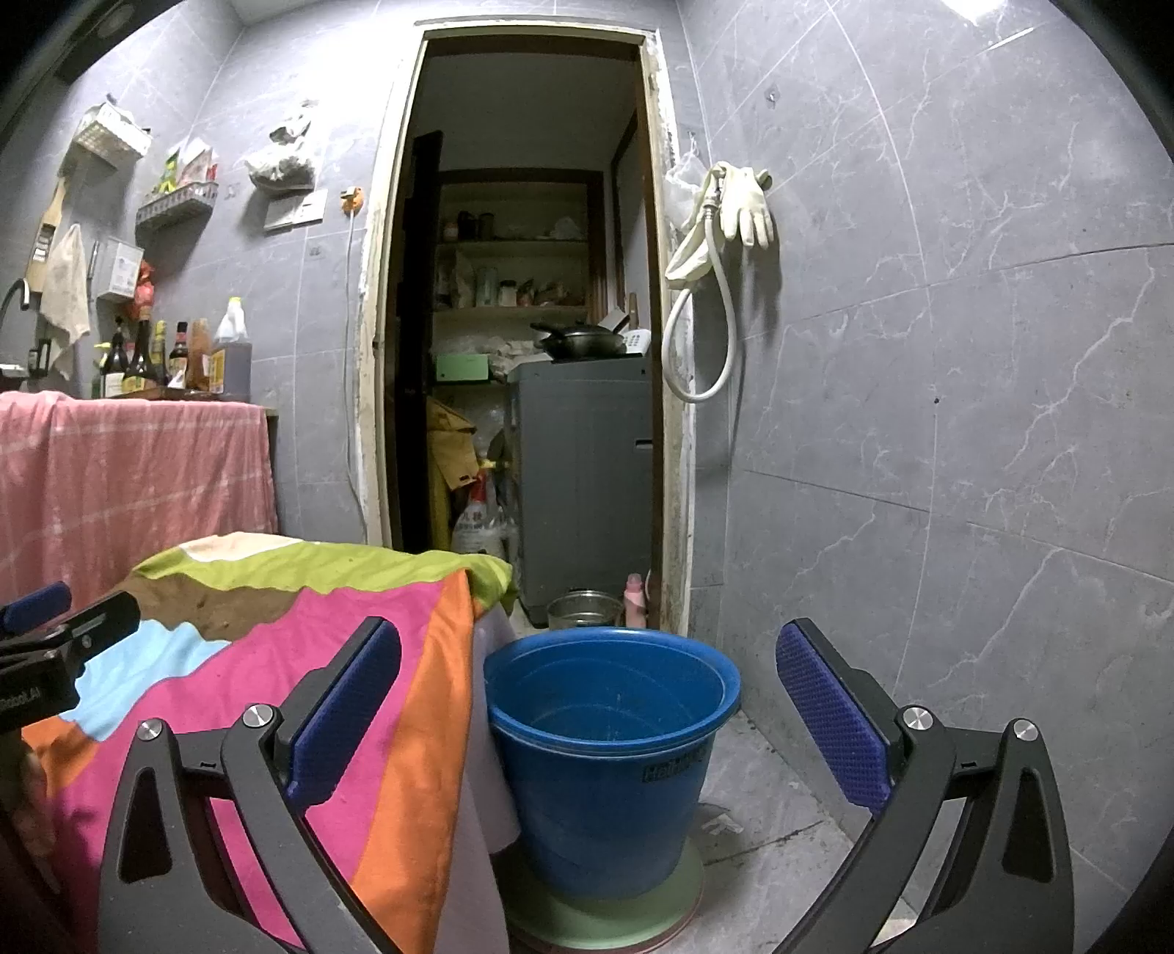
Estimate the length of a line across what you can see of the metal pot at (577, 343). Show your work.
Actual size ≈ 30.6 cm
Opposite edges: (540, 340), (625, 343)
Apparent size = √((625 - 540)² + (343 - 340)²) = 85 px
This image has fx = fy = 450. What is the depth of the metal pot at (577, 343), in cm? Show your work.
Distance = focal length · actual size / apparent size = 450 · 30.6 / 85 = 162.0 cm
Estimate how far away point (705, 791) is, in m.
0.69
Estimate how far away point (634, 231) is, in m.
1.75
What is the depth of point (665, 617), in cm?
111.1
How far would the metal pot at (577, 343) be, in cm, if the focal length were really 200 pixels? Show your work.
Distance = focal length · actual size / apparent size = 200 · 30.6 / 85 = 72.0 cm
